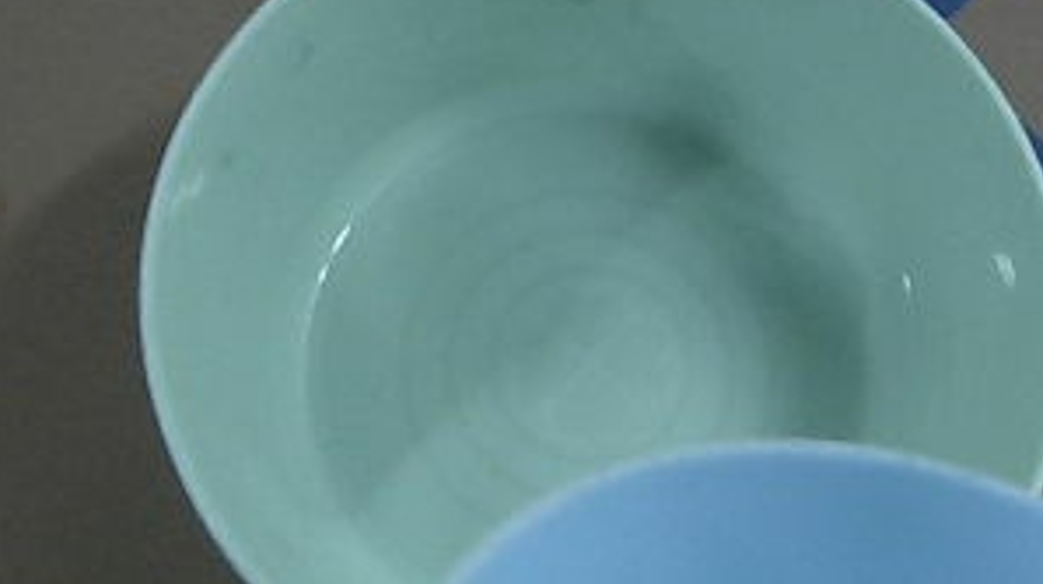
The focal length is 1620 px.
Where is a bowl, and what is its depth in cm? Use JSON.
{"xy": [575, 176], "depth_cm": 25.6}
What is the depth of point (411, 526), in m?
0.234
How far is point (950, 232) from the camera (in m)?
0.232
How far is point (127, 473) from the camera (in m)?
0.234
